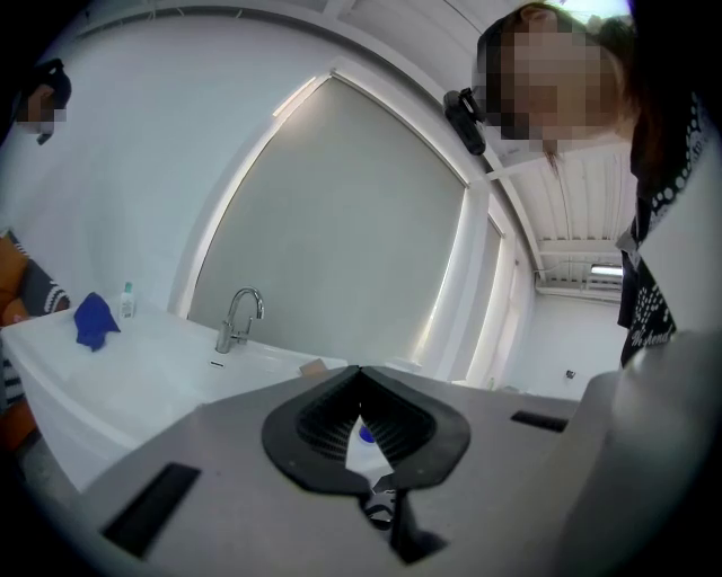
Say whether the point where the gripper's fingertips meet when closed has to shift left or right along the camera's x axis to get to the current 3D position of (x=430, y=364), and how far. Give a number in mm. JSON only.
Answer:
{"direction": "right", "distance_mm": 566}

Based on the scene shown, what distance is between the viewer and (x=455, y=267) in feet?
4.40

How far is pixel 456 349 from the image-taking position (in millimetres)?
1258

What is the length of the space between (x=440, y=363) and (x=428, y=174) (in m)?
1.52

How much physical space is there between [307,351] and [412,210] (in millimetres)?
1142

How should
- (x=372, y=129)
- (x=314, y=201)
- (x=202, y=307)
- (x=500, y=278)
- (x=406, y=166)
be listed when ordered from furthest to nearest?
(x=500, y=278)
(x=406, y=166)
(x=372, y=129)
(x=314, y=201)
(x=202, y=307)

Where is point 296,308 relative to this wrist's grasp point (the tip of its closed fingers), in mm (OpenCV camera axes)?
(-319, 57, 715)

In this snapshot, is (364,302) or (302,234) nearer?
(302,234)

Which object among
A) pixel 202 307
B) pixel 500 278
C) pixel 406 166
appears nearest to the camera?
pixel 202 307

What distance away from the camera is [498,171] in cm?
122.1

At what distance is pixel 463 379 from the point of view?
1724 millimetres

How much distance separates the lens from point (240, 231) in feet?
2.22

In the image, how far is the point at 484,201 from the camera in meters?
1.36

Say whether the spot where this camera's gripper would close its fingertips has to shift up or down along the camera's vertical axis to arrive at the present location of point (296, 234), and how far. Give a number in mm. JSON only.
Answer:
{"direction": "up", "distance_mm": 307}

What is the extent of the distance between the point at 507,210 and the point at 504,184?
0.43 meters

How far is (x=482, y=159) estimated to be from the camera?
1.30 m

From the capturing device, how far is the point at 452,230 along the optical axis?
1.38m

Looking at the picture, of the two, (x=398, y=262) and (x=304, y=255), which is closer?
(x=304, y=255)

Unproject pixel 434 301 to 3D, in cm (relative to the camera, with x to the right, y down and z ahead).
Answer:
(63.4, 12.5, 133.2)

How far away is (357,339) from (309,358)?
39.6 cm

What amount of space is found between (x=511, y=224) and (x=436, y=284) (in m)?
1.62

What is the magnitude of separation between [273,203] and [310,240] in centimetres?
26.1

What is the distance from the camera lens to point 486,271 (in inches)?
67.91

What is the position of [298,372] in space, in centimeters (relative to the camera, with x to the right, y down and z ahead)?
(-22.6, 32.7, 58.6)

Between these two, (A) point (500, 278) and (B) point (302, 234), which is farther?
(A) point (500, 278)

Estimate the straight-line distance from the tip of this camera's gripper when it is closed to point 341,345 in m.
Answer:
0.91

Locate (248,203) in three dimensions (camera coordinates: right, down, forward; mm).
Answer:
(-515, -393, 677)
